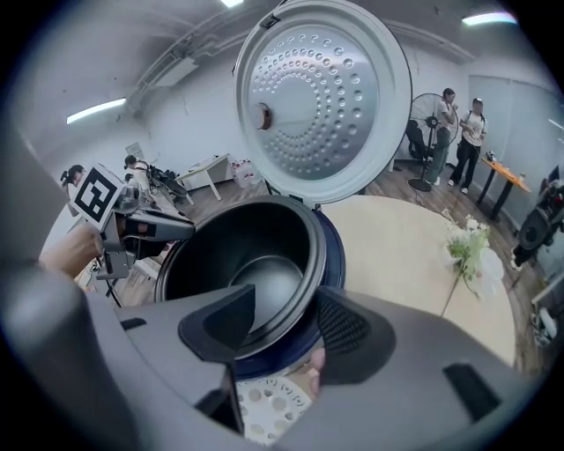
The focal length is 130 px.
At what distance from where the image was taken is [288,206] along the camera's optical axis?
149 millimetres

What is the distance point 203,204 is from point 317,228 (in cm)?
323.1

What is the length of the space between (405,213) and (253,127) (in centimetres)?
56.7

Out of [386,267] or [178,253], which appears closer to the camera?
[178,253]

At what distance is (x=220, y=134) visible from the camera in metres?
2.473

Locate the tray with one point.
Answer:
(269, 410)

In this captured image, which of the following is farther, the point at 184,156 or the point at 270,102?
the point at 184,156

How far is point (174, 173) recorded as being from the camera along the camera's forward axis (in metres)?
3.047

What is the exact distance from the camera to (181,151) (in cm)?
268.8

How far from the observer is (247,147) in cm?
23.7

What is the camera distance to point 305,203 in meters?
0.194

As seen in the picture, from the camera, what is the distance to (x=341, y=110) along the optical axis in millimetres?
103

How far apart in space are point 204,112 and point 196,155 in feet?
3.569

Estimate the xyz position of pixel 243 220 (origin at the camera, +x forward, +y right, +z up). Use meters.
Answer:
(0.170, -0.058, 0.002)

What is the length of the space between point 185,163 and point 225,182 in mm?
1274

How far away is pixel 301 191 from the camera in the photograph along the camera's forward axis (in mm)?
197

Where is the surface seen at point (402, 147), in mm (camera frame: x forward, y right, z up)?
(1995, 2350, 1538)

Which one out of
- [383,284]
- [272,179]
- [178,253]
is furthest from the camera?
[383,284]
